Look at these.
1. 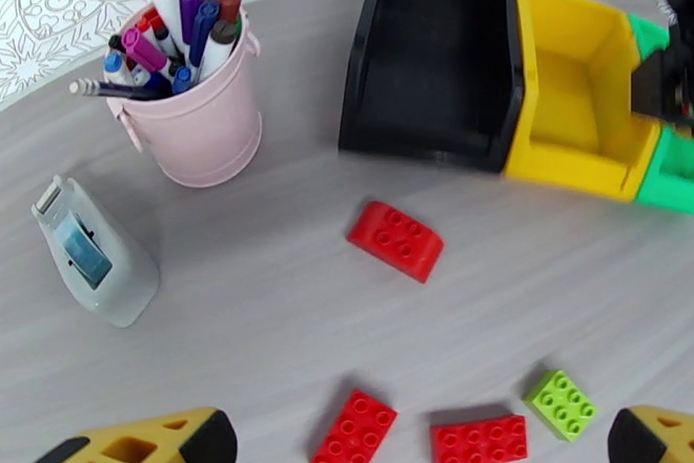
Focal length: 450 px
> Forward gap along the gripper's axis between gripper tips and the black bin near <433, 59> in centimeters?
34.6 cm
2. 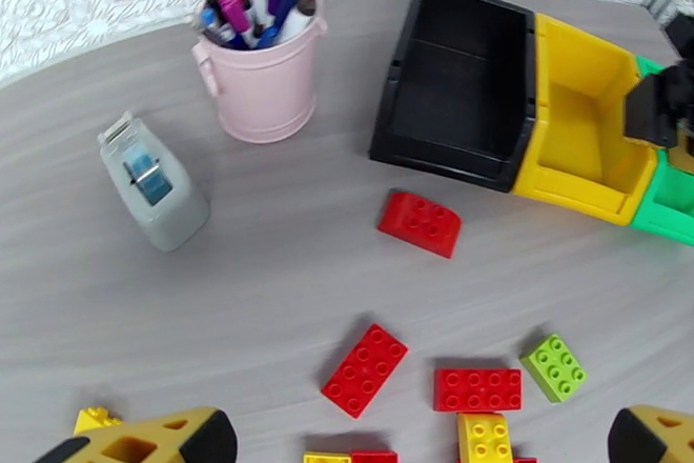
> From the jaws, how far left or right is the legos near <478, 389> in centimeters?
right by 4.9 cm
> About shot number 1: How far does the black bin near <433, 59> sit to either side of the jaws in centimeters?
right by 2.2 cm
